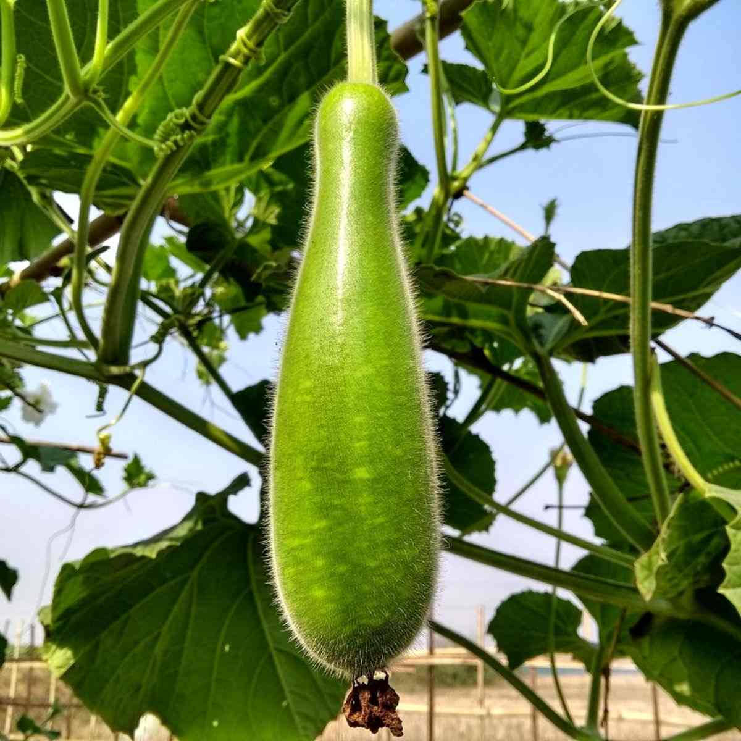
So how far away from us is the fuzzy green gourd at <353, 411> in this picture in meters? 0.519 m, roughly.
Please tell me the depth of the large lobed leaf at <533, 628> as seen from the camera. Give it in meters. The large lobed leaf at <533, 628> sits about 1.069 m away.
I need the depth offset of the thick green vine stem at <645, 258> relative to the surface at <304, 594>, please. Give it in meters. 0.141 m behind.
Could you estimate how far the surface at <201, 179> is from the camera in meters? 0.829 m from the camera.
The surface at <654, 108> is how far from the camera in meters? That's 0.618 m.
